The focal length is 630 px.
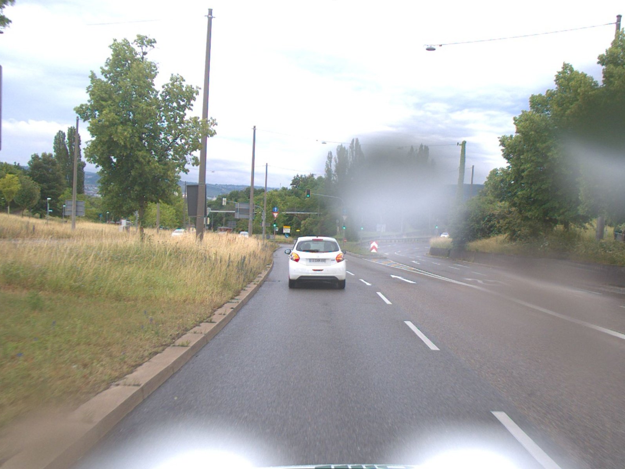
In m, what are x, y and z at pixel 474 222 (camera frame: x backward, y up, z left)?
(-54.18, 1.00, -14.05)

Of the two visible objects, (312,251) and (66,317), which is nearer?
(66,317)

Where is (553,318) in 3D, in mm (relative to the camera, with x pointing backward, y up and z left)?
(-12693, -1624, -4897)

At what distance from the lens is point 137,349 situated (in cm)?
744

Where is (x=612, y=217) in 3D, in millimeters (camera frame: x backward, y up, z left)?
(-26716, 719, -12886)

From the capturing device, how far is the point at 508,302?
1576 cm

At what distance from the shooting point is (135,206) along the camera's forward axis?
78.9 ft

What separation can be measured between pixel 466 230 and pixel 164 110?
35.2m

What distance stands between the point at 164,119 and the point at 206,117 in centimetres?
726

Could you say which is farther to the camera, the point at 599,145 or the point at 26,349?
the point at 599,145

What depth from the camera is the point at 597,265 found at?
2772 cm

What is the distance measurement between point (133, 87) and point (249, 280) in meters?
10.7

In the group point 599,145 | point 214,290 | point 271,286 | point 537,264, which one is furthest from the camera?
point 537,264

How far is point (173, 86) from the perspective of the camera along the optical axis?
25.4 meters

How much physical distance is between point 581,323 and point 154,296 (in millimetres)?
8143

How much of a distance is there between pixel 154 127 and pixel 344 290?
10.9 metres

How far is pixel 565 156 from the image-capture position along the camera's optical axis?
3237 centimetres

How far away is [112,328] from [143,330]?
16.0 inches

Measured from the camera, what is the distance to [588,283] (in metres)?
27.5

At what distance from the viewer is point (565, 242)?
32.8m

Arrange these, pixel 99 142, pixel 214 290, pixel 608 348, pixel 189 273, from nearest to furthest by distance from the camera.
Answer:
pixel 608 348
pixel 214 290
pixel 189 273
pixel 99 142

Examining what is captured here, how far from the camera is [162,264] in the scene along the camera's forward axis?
53.8ft

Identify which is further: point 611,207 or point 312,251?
point 611,207
